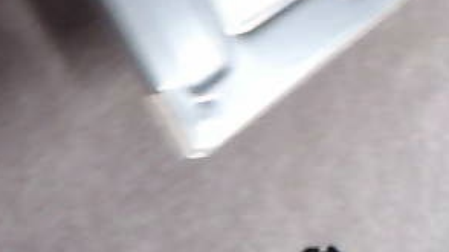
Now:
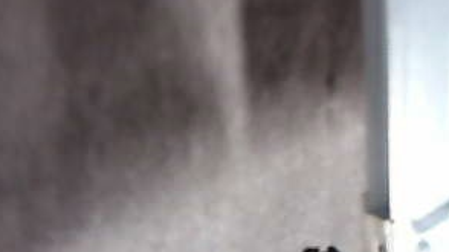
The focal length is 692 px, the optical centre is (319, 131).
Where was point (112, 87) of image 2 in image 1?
out of view
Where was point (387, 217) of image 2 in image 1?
[153, 91]
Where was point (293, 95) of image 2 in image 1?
[107, 35]
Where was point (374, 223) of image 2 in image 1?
[157, 99]
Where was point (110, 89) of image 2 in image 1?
out of view
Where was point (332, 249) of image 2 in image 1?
on the gripper
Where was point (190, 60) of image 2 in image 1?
out of view
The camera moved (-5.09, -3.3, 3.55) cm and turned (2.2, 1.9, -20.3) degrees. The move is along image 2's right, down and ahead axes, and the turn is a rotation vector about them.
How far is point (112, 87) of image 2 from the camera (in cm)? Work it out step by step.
In image 1: out of view, so can't triangulate
Depth by eye ~ 13.0 cm
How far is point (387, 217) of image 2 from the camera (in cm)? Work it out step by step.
In image 1: (153, 91)
Lens distortion: small
Corrected for the turn = (153, 91) rotated by (-2.2, -1.9, 20.3) degrees = (149, 57)
Parallax in x = 149 - 387 = -238 px
Pixels from centre = 149 - 319 = -170 px
Depth = (focal length * move right - pixels from centre * move ahead) / parallax = (692 * (-5.09) - (-170) * 3.55) / (-238) = (-3522.28 - (-603.5)) / (-238) = -2918.78 / (-238) = 12.3 cm
